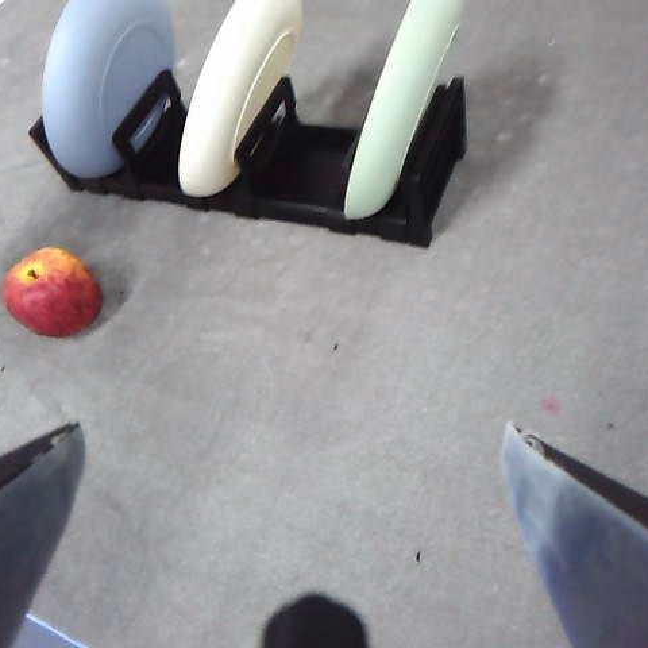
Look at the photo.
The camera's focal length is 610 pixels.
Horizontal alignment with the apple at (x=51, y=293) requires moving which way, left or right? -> left
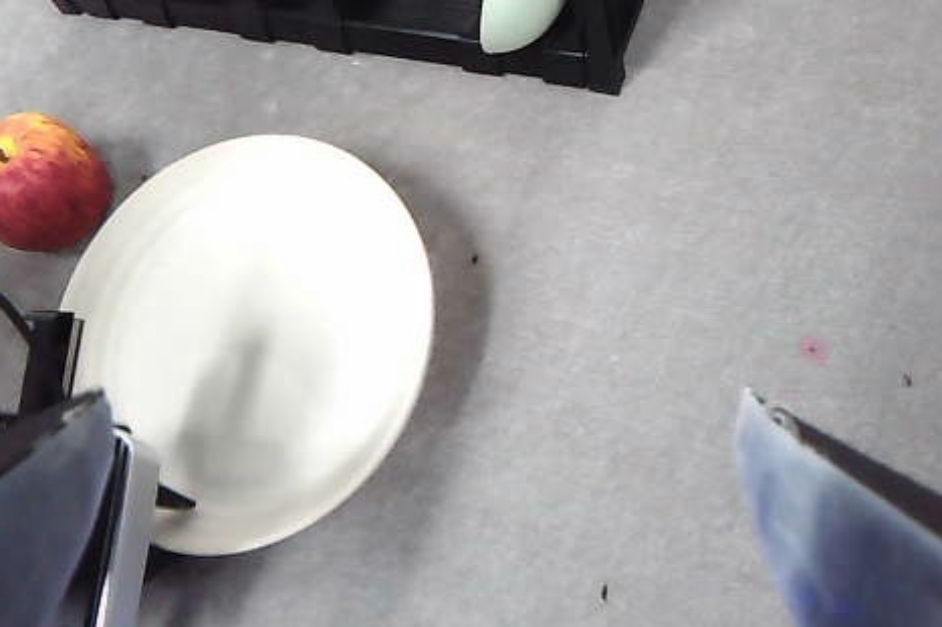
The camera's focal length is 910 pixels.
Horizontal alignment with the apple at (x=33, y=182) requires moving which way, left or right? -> left
